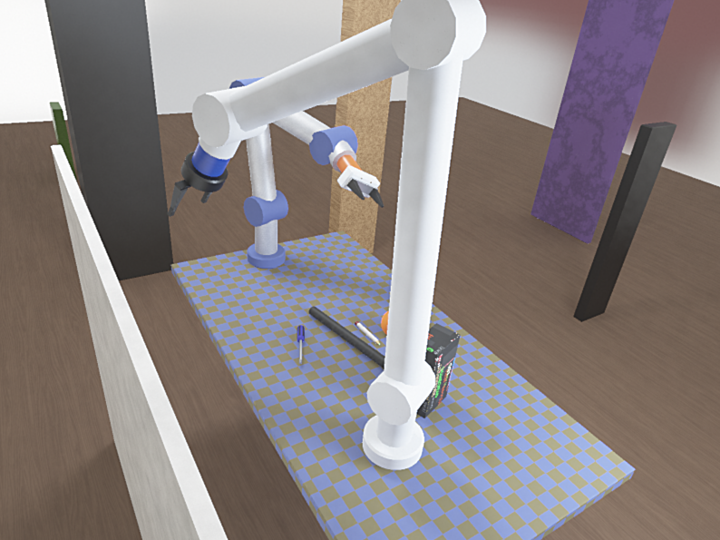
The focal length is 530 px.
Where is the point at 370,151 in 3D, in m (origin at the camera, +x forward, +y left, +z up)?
(2.649, -0.052, 0.599)

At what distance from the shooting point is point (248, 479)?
64.60 inches

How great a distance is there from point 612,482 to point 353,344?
1.971ft

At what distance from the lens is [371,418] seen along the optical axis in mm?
1029

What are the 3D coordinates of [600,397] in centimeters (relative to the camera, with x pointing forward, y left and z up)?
(210.6, -96.4, -51.2)

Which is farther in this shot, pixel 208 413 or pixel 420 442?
pixel 208 413

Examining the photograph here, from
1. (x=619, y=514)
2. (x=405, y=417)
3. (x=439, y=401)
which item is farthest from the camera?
(x=619, y=514)

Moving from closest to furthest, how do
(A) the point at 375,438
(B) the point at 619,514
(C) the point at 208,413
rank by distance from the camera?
(A) the point at 375,438 < (B) the point at 619,514 < (C) the point at 208,413

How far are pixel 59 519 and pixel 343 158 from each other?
127.6cm

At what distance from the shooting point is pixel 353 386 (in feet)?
3.776

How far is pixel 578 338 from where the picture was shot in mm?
2449

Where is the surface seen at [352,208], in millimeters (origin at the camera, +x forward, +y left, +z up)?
(2760, 41, 324)

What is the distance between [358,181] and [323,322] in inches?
14.25

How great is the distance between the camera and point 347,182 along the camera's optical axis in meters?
1.232

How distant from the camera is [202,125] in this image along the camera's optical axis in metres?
0.892

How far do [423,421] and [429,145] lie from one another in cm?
61.1

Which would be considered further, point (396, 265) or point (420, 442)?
point (420, 442)

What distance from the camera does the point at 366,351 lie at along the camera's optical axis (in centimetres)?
122.7

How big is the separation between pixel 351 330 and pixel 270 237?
0.397 meters

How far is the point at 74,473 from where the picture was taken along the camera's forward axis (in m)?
1.608

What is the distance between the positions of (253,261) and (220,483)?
0.696 m

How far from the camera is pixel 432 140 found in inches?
27.27

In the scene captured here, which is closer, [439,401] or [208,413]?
[439,401]
